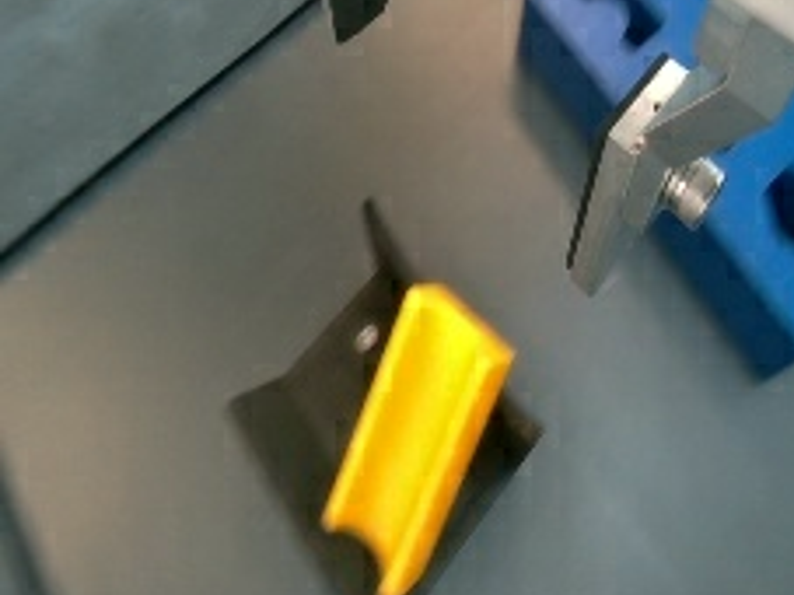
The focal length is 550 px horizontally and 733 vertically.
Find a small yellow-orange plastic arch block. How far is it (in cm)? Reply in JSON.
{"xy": [438, 379], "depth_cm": 25.6}
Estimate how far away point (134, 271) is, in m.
0.344
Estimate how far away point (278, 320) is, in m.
0.333
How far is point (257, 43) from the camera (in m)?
0.394
